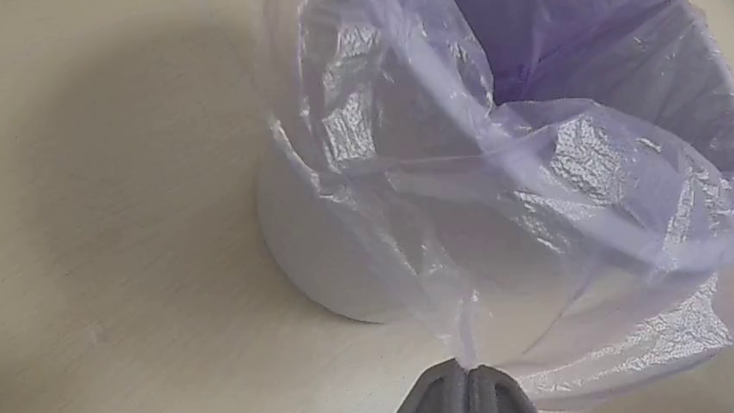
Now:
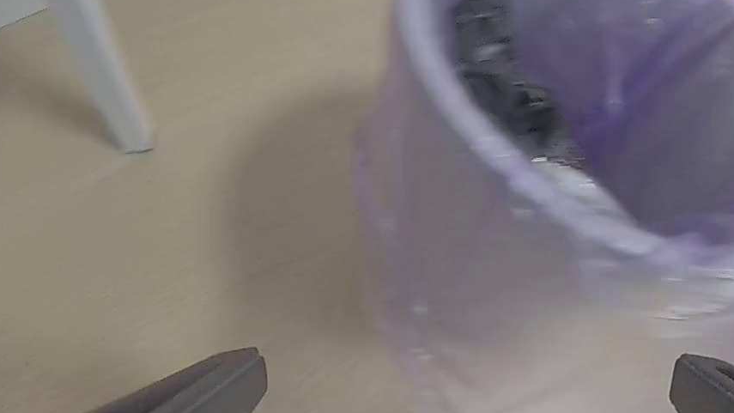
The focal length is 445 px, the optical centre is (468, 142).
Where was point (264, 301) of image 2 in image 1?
[99, 279]
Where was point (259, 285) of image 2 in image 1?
[92, 258]
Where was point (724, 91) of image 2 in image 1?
[645, 66]
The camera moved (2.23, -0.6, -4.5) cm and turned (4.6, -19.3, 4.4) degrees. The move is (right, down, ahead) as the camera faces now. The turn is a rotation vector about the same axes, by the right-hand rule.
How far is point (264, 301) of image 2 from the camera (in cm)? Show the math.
Same point in image 1: (99, 279)
Lens distortion: too large to triangulate
Depth by eye ≈ 30.5 cm
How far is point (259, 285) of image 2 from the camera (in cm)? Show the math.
Same point in image 1: (92, 258)
Lens distortion: too large to triangulate
Depth by eye ≈ 31.1 cm
